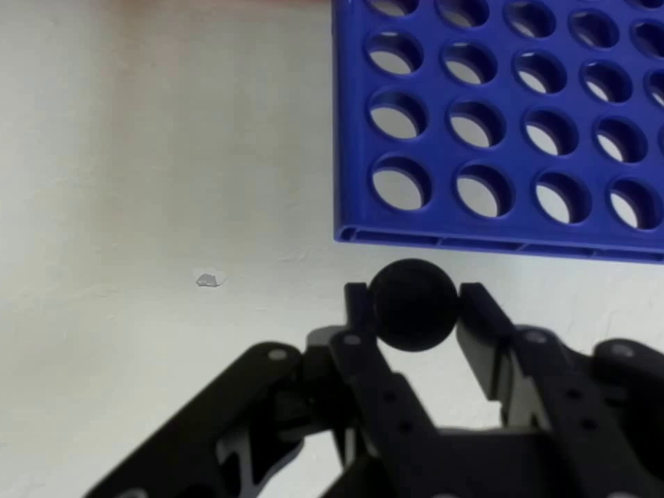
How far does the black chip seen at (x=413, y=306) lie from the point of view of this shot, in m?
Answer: It's 0.165 m away.
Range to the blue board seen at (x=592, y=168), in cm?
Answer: I'd estimate 19.8 cm.
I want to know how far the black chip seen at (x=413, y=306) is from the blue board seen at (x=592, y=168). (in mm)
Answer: Estimated: 96 mm.
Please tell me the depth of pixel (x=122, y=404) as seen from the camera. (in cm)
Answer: 29.2 cm from the camera.
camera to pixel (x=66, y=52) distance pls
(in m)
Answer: About 0.350 m.
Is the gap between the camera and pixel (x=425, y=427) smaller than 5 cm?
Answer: No.
